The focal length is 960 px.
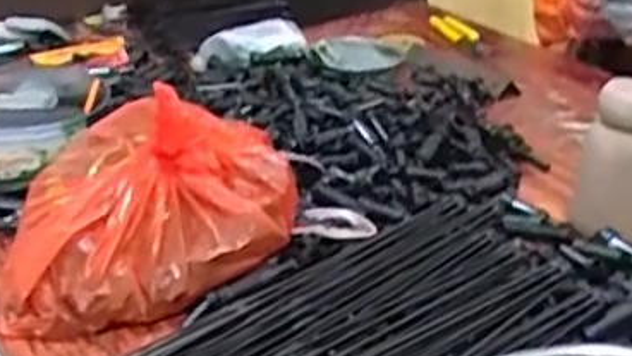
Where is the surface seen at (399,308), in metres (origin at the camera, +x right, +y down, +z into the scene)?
(0.063, 0.099, 0.732)

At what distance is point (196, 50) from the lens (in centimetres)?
136.7

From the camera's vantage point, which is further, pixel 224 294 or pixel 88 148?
pixel 88 148

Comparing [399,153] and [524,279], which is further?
[399,153]

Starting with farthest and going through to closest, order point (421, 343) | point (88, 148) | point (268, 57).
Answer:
point (268, 57), point (88, 148), point (421, 343)

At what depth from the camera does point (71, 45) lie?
133.6 centimetres

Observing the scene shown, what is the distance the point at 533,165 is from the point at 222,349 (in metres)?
0.512

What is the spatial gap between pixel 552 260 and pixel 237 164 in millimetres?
280

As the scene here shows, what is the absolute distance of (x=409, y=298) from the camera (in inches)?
29.26

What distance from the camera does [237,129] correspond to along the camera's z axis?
0.888 m

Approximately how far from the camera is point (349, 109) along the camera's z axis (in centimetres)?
107.8

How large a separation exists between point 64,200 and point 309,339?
267mm

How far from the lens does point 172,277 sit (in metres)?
0.769

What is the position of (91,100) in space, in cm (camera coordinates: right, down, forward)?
(-25.1, -8.7, 105.9)

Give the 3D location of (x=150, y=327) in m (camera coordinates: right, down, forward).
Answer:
(-0.135, 0.121, 0.767)

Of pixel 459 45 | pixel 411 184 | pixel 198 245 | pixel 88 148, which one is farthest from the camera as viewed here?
pixel 459 45

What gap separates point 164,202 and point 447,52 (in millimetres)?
716

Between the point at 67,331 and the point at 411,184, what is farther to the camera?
the point at 411,184

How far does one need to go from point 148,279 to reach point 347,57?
71.0 cm

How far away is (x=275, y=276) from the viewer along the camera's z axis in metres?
0.778

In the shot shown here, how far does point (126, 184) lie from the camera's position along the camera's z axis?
2.660ft

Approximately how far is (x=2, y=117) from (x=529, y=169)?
0.570m

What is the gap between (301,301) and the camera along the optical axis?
744mm
